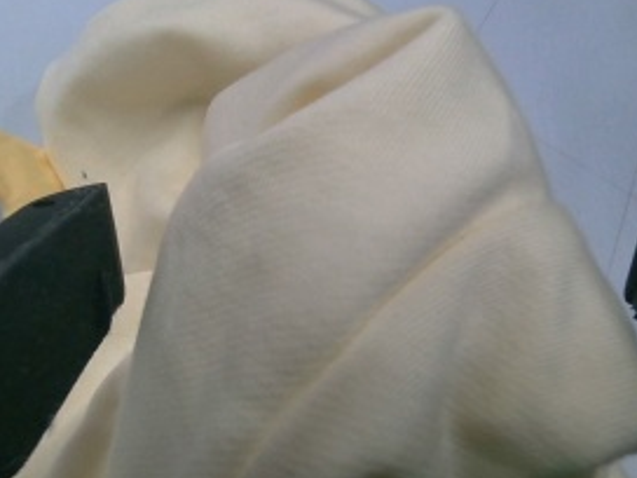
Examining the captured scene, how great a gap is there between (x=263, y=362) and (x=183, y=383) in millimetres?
14

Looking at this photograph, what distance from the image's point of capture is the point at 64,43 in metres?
0.191

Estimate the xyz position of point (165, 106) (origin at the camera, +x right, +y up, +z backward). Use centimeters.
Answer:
(-4.3, 3.7, -14.6)

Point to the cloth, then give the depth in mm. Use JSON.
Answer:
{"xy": [361, 308], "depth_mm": 55}

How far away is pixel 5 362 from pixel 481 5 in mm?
250

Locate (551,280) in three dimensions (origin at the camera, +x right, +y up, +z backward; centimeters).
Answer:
(2.8, -0.5, -6.0)

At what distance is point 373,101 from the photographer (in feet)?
0.205

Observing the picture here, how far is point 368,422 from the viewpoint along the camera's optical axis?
0.052 meters

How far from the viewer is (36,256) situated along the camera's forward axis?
0.068 m

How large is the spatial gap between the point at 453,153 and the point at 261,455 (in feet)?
0.134

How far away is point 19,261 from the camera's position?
6.4 cm

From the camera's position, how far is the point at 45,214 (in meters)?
0.076

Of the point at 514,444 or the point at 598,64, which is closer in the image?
the point at 514,444

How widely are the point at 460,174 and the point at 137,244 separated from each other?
0.346 feet

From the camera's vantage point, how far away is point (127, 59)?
0.454 feet

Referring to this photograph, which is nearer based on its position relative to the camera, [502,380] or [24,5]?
[502,380]

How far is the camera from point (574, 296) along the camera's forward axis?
6.0cm

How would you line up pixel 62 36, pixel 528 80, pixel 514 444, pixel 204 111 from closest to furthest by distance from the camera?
pixel 514 444
pixel 204 111
pixel 62 36
pixel 528 80
